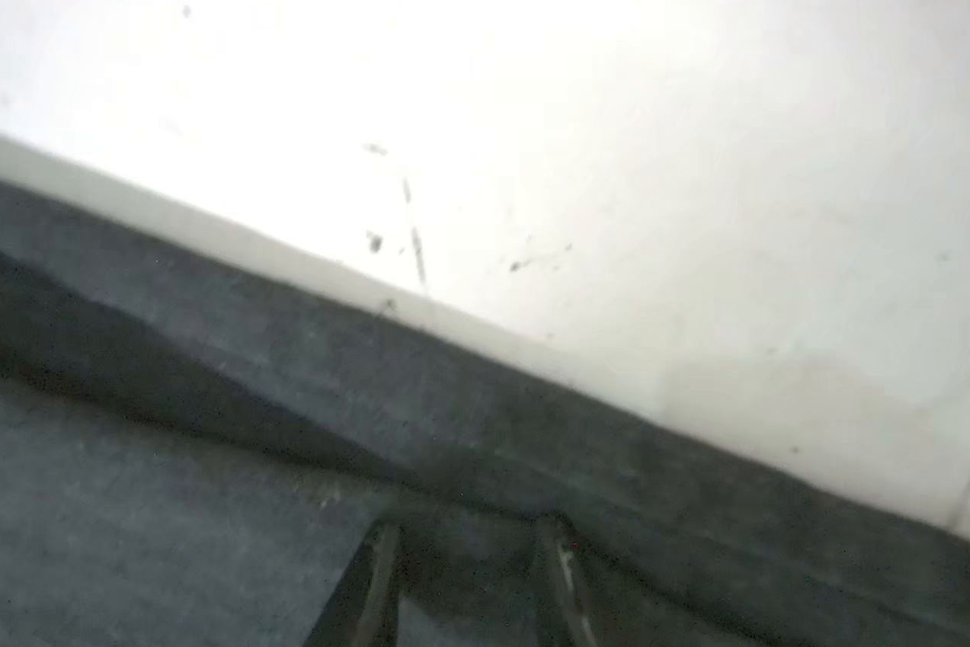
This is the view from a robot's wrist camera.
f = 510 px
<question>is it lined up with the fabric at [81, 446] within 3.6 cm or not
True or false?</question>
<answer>false</answer>
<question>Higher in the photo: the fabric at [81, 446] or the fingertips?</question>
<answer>the fabric at [81, 446]</answer>
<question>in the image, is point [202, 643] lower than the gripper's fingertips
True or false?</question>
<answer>true</answer>
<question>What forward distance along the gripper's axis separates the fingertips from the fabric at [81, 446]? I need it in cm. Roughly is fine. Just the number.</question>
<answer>1</answer>
